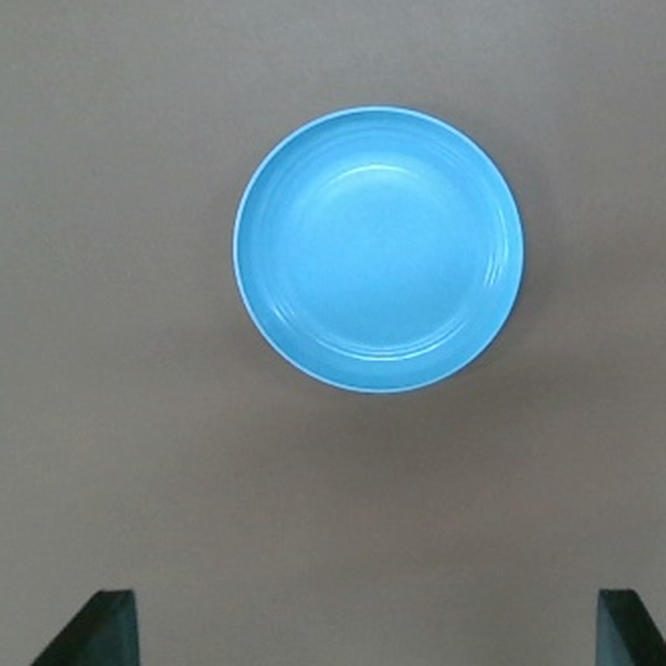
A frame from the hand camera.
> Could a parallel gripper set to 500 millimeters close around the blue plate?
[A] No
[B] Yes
B
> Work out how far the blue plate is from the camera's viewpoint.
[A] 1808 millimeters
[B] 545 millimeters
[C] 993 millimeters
B
